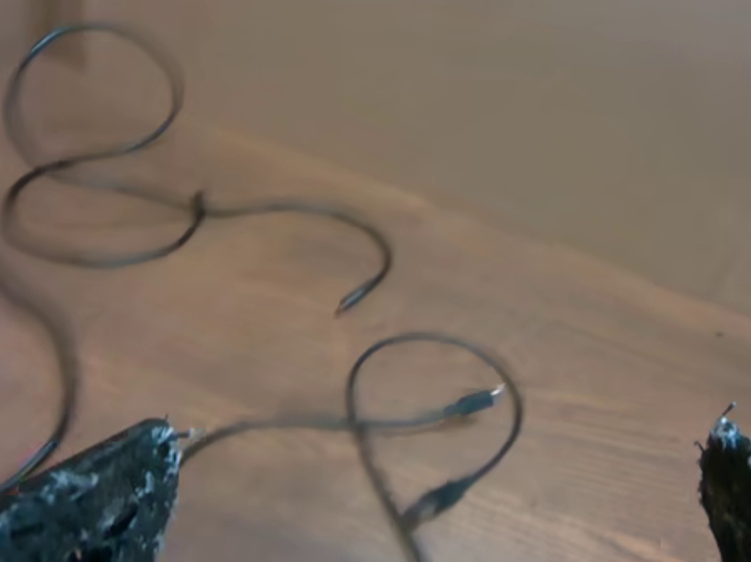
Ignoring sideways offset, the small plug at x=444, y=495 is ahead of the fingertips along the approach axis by 17.1 centimeters.
